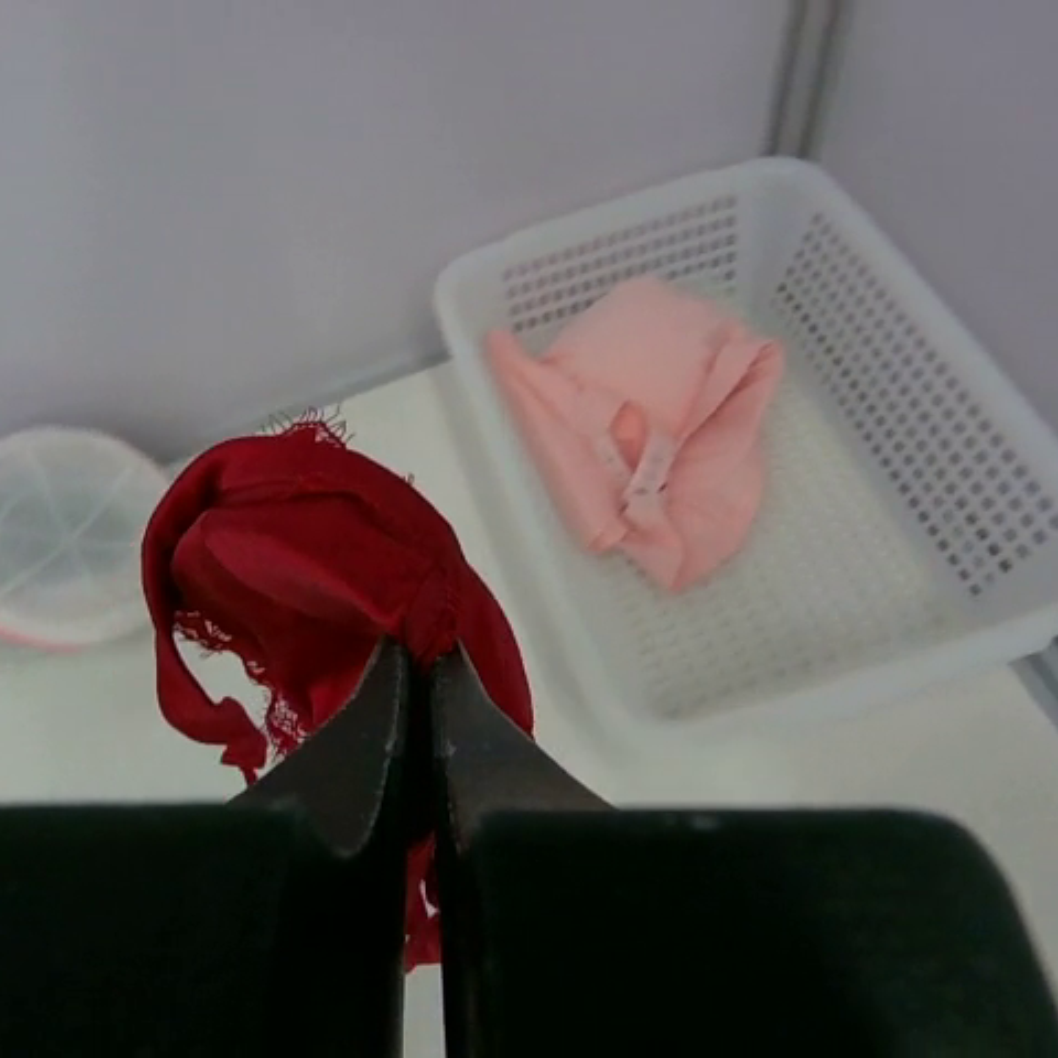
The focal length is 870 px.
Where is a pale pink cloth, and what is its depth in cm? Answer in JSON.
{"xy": [642, 408], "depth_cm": 53.4}
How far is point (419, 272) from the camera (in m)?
0.595
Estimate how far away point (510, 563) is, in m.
0.561
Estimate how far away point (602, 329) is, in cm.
56.2
